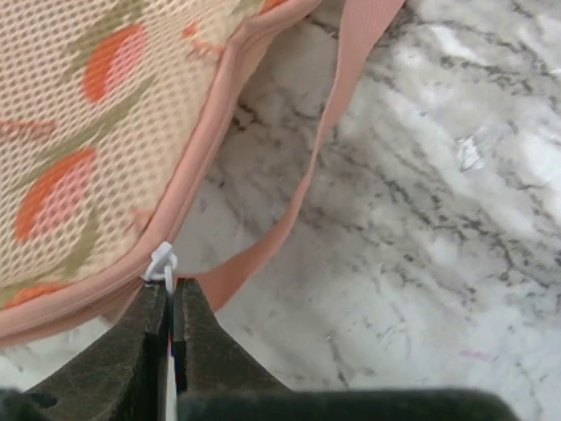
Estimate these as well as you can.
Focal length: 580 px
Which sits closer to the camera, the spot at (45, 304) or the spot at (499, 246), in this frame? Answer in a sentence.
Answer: Of the spot at (45, 304) and the spot at (499, 246), nearest the camera position is the spot at (45, 304).
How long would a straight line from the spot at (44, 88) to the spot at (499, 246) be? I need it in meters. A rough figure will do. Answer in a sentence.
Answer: In the real scene, the spot at (44, 88) and the spot at (499, 246) are separated by 0.15 m, point to point.
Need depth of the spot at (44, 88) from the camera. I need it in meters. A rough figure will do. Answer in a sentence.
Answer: The estimated depth of the spot at (44, 88) from the camera is 0.17 m.
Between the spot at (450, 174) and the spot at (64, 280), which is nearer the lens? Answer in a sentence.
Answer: Comparing the spot at (64, 280) with the spot at (450, 174), the nearer to the camera is the spot at (64, 280).
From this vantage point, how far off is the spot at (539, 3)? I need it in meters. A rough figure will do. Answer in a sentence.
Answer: From the lens, the spot at (539, 3) is about 0.19 m away.
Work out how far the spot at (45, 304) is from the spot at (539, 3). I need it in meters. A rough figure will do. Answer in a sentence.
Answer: Measured in 3D, the distance from the spot at (45, 304) to the spot at (539, 3) is 0.17 m.
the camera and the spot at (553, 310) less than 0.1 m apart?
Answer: no
